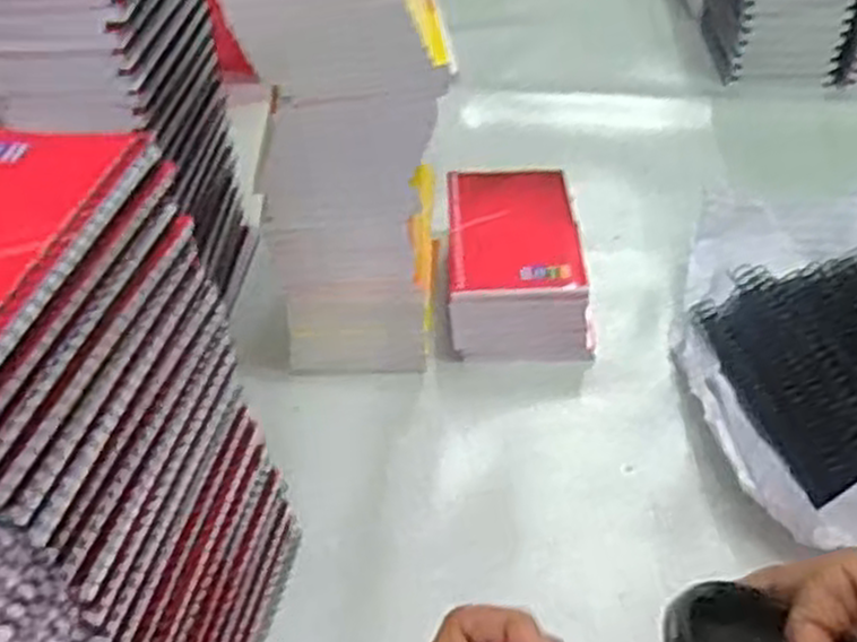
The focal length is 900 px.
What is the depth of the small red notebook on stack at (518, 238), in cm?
59.2
